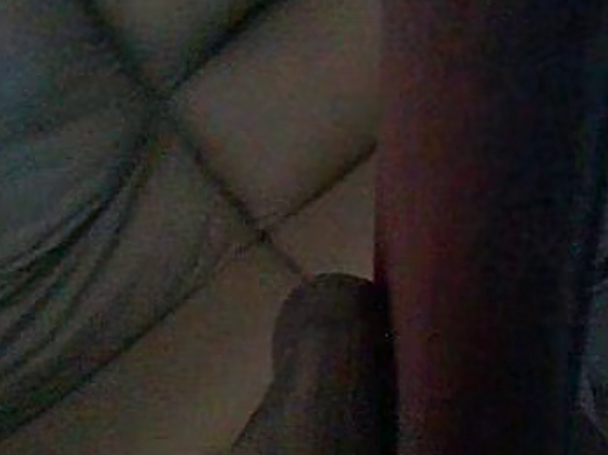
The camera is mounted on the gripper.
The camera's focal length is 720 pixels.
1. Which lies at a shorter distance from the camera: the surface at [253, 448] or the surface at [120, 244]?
The surface at [253, 448]
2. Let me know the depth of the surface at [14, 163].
Approximately 83.7 centimetres
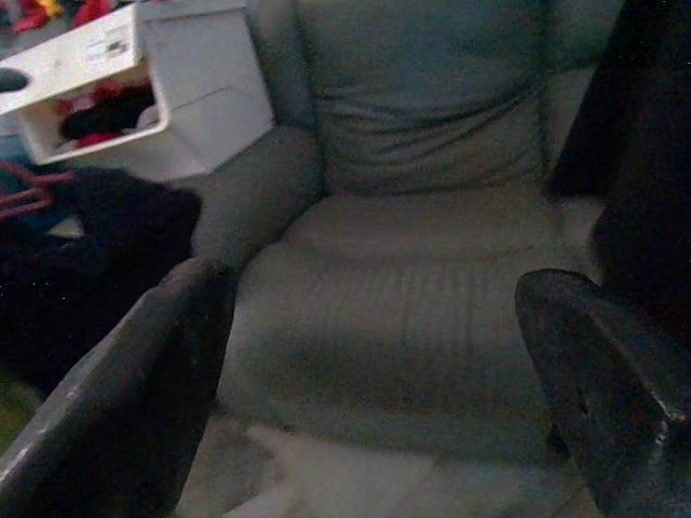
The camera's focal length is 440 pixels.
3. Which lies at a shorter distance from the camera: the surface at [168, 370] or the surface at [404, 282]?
The surface at [168, 370]
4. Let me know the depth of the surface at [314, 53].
Approximately 96.6 centimetres
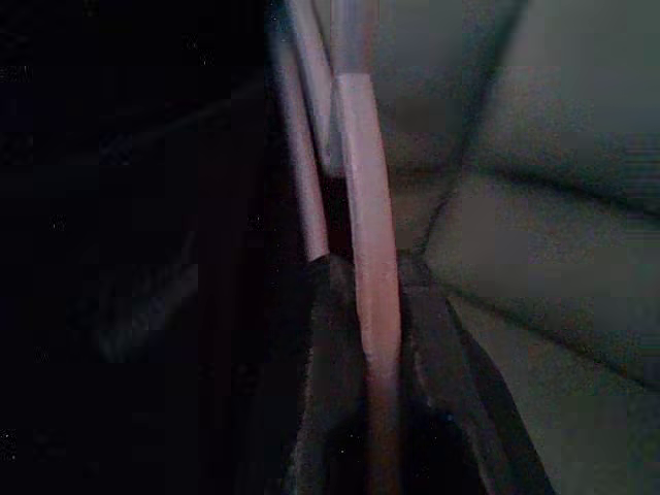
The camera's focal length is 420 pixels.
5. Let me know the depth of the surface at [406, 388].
Approximately 6.1 centimetres
